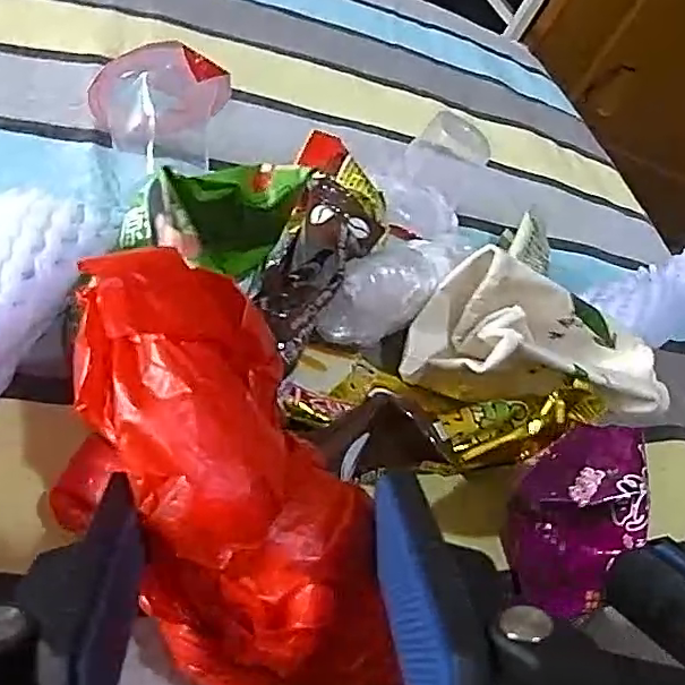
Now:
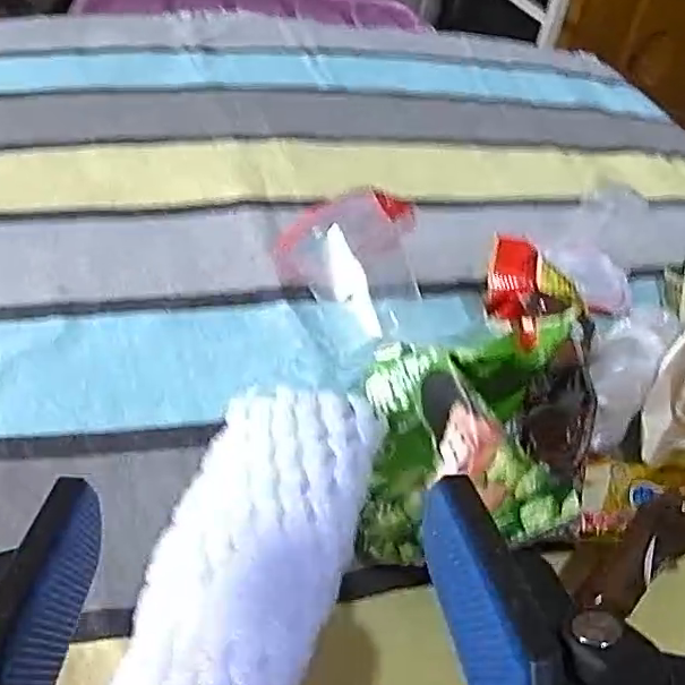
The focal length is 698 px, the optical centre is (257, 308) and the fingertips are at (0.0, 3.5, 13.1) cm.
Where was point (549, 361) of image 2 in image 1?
[290, 219]
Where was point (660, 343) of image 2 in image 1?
[447, 264]
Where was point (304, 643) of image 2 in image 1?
out of view
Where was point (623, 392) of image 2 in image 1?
[384, 294]
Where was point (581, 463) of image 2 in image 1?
[304, 338]
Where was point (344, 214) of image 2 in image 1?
[153, 66]
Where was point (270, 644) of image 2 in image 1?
out of view
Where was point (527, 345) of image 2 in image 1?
[257, 184]
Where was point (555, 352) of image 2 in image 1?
[299, 212]
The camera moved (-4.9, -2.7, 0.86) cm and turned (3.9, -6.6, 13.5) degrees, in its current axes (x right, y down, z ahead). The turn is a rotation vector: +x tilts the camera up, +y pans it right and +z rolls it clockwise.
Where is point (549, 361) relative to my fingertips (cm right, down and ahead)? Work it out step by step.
In image 1: (290, 219)
Lens distortion: too large to triangulate
Depth by eye ≈ 15.5 cm
Right of the camera ≈ 6.9 cm
Down from the camera ≈ 1.3 cm
From the fingertips = (right, down, depth) - fingertips = (6.9, 1.3, 15.5) - (0.0, 3.5, 13.1) = (6.9, -2.2, 2.4) cm
Is that point where the fingertips would close? no
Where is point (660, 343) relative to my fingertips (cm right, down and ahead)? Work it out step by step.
In image 1: (447, 264)
Lens distortion: too large to triangulate
Depth by eye ≈ 20.1 cm
Right of the camera ≈ 13.2 cm
Down from the camera ≈ 1.1 cm
From the fingertips = (right, down, depth) - fingertips = (13.2, 1.1, 20.1) - (0.0, 3.5, 13.1) = (13.2, -2.4, 7.0) cm
Is that point where the fingertips would close? no
